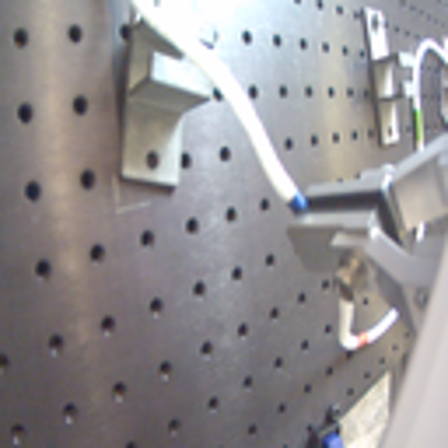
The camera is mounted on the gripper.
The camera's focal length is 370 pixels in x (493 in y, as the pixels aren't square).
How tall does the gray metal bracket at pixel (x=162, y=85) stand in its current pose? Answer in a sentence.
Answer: It's 0.028m tall.
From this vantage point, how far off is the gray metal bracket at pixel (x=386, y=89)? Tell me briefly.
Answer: Close to 0.280m.
